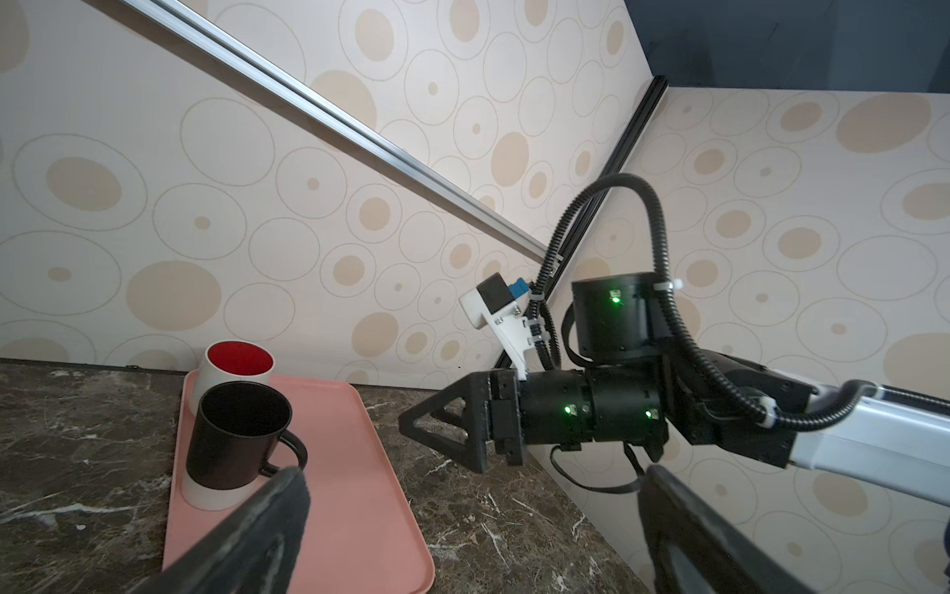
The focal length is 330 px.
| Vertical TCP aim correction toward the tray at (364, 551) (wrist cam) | Down. |
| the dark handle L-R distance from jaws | 7.9 inches left. |
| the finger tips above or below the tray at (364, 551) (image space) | Above. |
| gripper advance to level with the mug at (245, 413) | 9.5 inches. |
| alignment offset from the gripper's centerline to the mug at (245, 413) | 10.6 inches left, then 8.3 inches down. |
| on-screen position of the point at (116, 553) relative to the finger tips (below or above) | Below. |
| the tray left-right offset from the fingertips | 5.0 inches left. |
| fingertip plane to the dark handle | 8.1 inches. |
